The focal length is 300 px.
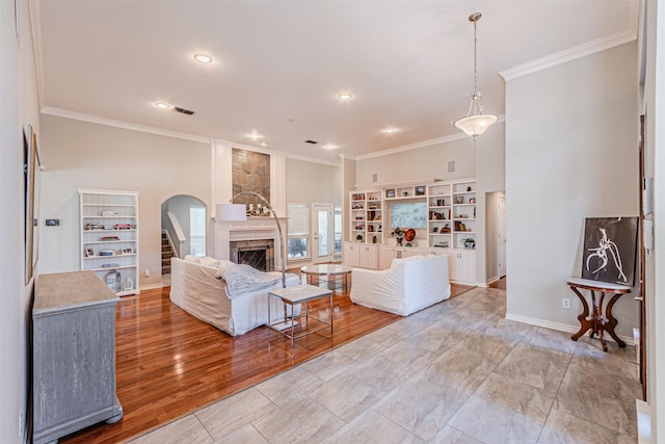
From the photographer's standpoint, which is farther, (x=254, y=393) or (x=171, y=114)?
(x=171, y=114)

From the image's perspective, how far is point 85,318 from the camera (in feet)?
6.92

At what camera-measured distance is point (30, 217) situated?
209 cm

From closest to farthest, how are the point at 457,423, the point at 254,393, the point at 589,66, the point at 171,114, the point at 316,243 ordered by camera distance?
the point at 457,423
the point at 254,393
the point at 589,66
the point at 171,114
the point at 316,243

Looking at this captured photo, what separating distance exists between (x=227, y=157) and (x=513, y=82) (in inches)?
238

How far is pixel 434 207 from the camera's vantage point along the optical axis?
7242 mm

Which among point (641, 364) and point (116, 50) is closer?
point (641, 364)

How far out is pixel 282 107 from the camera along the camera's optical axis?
17.0 ft

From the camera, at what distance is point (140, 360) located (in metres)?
3.16

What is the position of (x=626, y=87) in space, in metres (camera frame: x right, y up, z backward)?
(3.28, 1.50, -3.34)

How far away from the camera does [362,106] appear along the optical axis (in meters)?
5.16

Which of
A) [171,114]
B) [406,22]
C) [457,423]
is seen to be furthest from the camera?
[171,114]

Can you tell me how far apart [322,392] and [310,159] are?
299 inches

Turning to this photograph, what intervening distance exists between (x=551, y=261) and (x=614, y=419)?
2038mm

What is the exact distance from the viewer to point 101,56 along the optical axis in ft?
11.6

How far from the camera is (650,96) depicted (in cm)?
108

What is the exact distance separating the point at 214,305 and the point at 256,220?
12.9 ft

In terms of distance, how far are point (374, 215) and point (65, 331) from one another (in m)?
7.39

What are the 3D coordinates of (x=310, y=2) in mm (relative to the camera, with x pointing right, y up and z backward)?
(-204, 1999, -2725)

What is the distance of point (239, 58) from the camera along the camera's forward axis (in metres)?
3.63

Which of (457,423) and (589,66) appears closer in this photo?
(457,423)

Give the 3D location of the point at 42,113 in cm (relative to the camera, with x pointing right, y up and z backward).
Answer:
(-490, 182, -504)

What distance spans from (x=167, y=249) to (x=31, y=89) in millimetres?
5966
